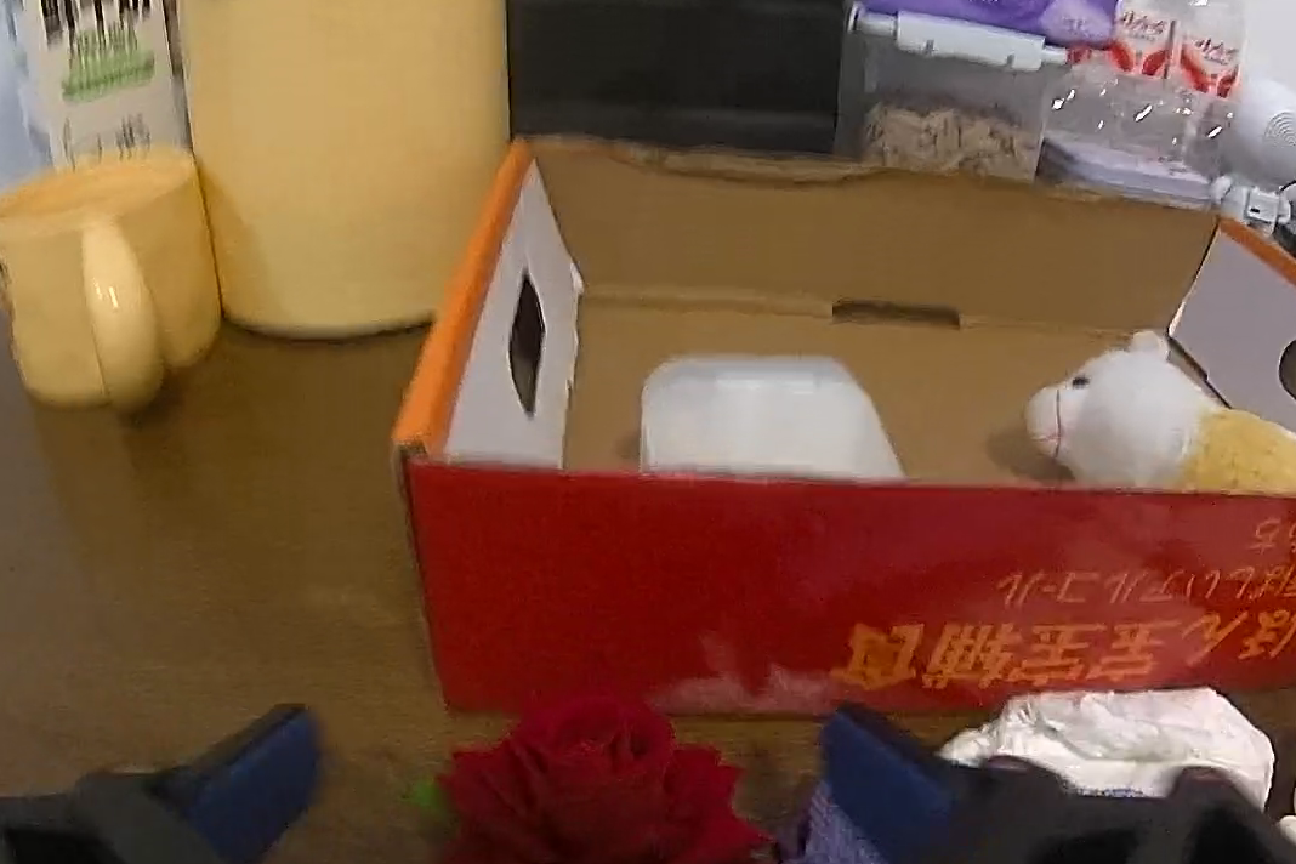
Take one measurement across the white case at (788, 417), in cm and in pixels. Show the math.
Real span ≈ 6.5 cm
Edges: (639, 411), (882, 421)
Apparent span = √((882 − 639)² + (421 − 411)²) = 243 px
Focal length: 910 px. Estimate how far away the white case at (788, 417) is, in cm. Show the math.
Depth = focal length × real span ÷ apparent span = 910 × 6.5 ÷ 243 = 24.3 cm
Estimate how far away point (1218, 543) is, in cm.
16.1
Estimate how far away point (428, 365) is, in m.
0.190
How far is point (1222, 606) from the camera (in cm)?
17.4
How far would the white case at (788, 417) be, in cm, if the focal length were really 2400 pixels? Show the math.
Depth = focal length × real span ÷ apparent span = 2400 × 6.5 ÷ 243 = 64.2 cm
